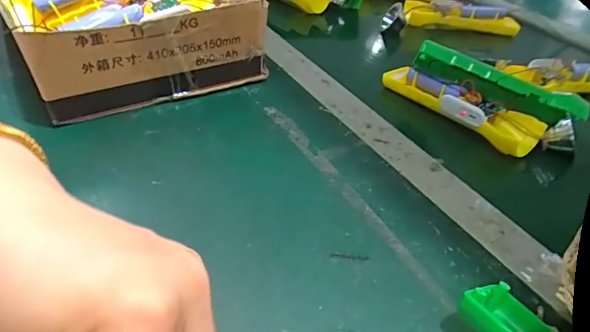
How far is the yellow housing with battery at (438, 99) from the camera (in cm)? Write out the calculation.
Endpoints: (381, 78), (538, 142)
True size ≈ 17.3 cm
Size in pixels = √((538 − 381)² + (142 − 78)²) = 170 px
Focal length ≈ 440 px
Distance from the camera = focal length × true size ÷ size in pixels = 440 × 17.3 ÷ 170 = 44.8 cm
